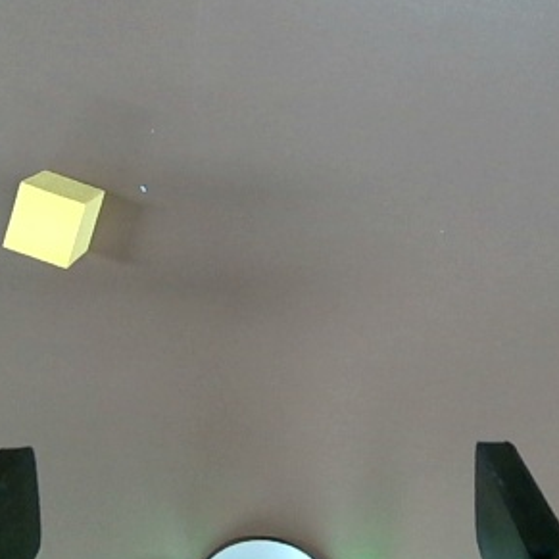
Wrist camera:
How wide is the yellow cube near x=56, y=208, for grasping purposes, in centimeters? Just the number.
=> 7.2
